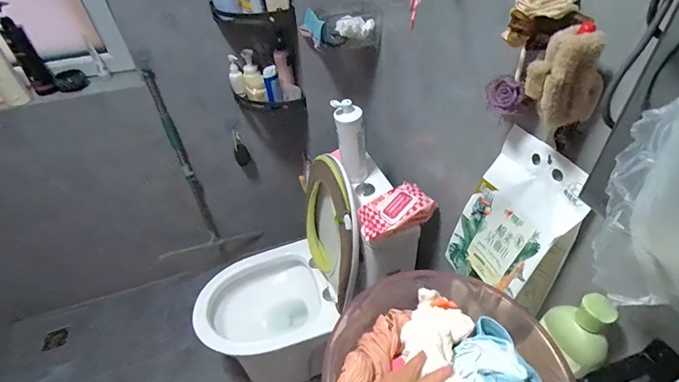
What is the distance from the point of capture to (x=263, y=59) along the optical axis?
3.950 ft

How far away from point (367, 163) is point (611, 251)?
0.780 meters

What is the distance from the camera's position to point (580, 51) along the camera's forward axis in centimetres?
40.6

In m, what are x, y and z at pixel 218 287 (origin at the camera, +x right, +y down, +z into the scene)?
(-0.420, 0.336, 1.261)

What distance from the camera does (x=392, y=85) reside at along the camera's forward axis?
3.701 ft

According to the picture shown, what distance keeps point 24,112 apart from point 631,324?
62.63 inches

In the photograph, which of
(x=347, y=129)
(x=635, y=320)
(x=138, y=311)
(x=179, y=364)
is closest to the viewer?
(x=635, y=320)

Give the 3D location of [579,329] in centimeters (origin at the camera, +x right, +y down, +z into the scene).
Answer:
(33.3, 19.1, 50.2)

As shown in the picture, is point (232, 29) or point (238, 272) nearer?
point (232, 29)

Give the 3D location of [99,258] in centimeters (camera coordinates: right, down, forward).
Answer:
(-102.5, 28.7, 154.8)

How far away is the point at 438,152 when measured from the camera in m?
1.103

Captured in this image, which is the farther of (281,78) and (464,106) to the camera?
(281,78)

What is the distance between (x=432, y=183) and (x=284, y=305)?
71.5 centimetres

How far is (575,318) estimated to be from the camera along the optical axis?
50.8 cm

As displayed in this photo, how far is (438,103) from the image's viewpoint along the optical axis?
1065 millimetres

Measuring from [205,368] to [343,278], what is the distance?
0.811 meters

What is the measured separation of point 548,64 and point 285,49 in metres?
0.899

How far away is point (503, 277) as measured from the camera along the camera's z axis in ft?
2.100

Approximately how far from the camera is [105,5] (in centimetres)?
117.5

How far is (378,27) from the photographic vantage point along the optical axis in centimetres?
102.1

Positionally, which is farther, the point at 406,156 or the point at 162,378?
the point at 162,378

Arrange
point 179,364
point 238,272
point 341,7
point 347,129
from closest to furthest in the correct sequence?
point 347,129 < point 341,7 < point 238,272 < point 179,364

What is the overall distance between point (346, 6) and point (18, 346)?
176.4 cm
